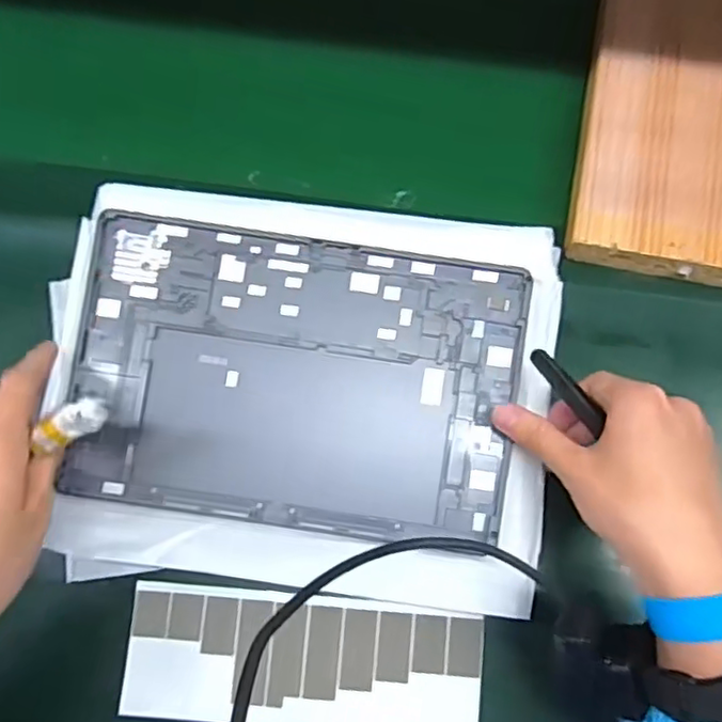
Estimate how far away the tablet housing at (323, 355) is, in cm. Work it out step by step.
Edges: (77, 328), (516, 393)
True size ≈ 25.9 cm
Size in pixels = √((516 − 77)² + (393 − 328)²) = 444 px
Focal length ≈ 660 px
Distance = focal length × true size ÷ size in pixels = 660 × 25.9 ÷ 444 = 38.5 cm
